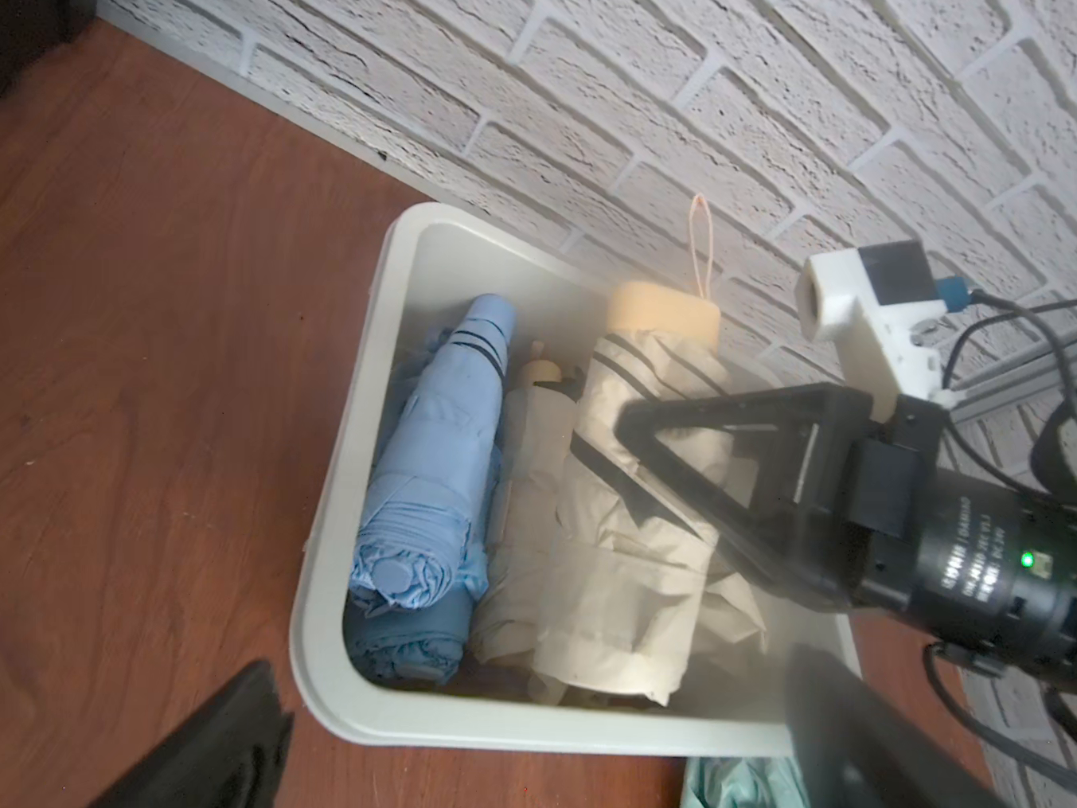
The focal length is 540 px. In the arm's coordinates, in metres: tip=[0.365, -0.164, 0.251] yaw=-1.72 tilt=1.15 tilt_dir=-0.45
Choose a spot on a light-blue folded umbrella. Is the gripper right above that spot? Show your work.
Light-blue folded umbrella: at (432, 473)
Where the gripper would land: (375, 706)
Error right in the image: about 0.012 m
Error up in the image: about 0.075 m
Image right, in the arm's axes = (cos(yaw), sin(yaw)) = (cos(-1.72), sin(-1.72)) = (-0.149, -0.989)
Image up, in the arm's axes = (-sin(yaw), cos(yaw)) = (0.989, -0.149)
Move = error right * image right + error up * image up = 0.012 * (-0.149, -0.989) + 0.075 * (0.989, -0.149) = (0.072, -0.023) m
Goal = tip + move = (0.365, -0.164) + (0.072, -0.023) = (0.437, -0.187) m
Length of the move = sqrt(0.072^2 + (-0.023)^2) = 0.076 m
Lined up (within 0.02 m)? 0.076 >= 0.02, so no
